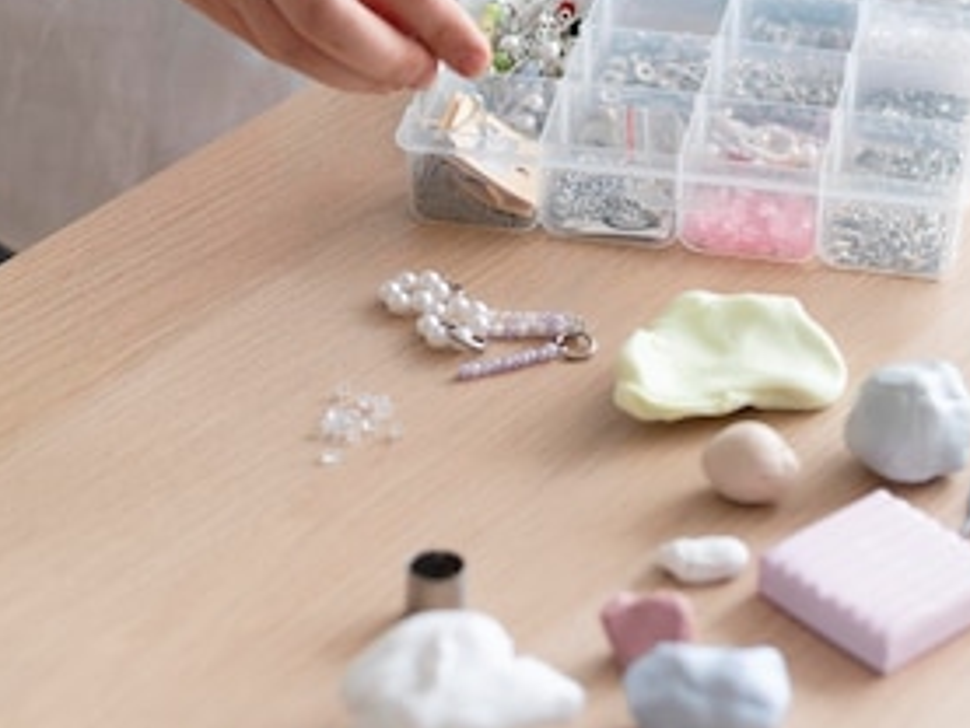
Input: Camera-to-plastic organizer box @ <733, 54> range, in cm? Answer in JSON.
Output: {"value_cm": 130.6}
